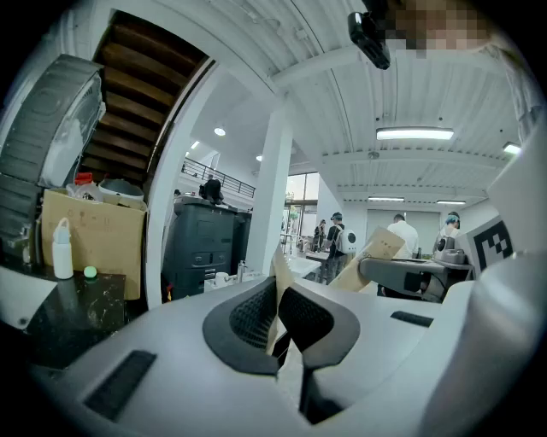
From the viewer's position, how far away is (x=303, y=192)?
6596mm

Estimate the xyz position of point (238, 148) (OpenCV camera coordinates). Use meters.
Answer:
(-2.099, -3.773, 6.669)

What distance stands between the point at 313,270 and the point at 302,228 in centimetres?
488.1

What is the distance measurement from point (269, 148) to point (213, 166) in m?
6.04

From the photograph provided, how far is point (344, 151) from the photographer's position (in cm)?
243.3

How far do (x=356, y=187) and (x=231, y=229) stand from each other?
460.1 cm

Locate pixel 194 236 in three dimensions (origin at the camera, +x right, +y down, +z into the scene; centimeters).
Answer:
(-62.9, 16.8, 90.2)

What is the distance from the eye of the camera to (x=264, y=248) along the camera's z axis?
3.730 feet

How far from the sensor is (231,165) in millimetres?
6773

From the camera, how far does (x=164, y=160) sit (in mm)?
634

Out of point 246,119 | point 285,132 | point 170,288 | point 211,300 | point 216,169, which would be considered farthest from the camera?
point 216,169

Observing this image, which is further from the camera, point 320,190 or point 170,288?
point 320,190

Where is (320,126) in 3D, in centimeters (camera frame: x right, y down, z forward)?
(77.5, -153.6, 190.3)

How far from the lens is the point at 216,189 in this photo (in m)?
1.08

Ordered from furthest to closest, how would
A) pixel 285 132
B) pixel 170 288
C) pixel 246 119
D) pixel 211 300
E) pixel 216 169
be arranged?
pixel 216 169
pixel 246 119
pixel 285 132
pixel 170 288
pixel 211 300

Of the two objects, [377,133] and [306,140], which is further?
[306,140]

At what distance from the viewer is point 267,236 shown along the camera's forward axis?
1144 millimetres

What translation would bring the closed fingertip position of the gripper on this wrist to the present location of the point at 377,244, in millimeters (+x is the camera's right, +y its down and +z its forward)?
(128, -14, 33)

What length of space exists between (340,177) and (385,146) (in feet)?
6.05

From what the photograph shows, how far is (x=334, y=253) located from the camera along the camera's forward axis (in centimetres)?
228.6

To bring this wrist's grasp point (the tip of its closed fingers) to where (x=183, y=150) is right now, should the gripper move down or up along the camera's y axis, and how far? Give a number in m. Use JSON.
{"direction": "up", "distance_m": 0.495}

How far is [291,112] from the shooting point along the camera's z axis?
144.1 centimetres

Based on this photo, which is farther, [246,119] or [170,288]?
[246,119]

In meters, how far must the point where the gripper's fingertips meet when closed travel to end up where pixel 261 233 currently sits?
1.10

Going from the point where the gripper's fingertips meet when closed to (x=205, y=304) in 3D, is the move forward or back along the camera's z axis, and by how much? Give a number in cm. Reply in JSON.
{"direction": "back", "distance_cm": 5.1}

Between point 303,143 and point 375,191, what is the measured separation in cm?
339.5

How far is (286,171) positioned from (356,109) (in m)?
1.47
